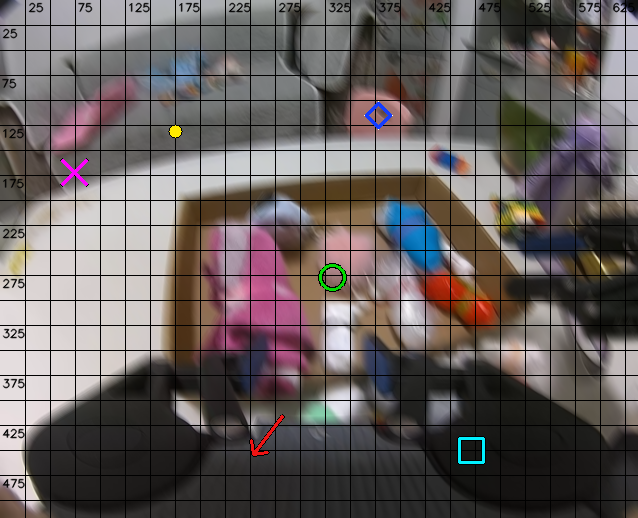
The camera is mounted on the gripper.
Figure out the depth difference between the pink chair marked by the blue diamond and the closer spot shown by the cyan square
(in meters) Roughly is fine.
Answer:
0.75
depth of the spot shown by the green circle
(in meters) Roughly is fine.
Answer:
0.28
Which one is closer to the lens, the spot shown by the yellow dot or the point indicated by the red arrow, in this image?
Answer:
point indicated by the red arrow
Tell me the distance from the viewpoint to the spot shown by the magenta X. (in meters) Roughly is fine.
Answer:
0.85
